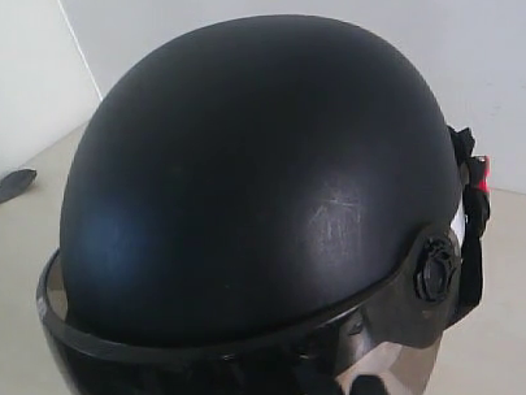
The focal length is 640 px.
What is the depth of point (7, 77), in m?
1.03
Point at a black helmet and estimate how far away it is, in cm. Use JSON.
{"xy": [275, 209], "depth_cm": 27.0}
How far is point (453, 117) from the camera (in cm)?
82.1
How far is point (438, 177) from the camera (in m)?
0.32
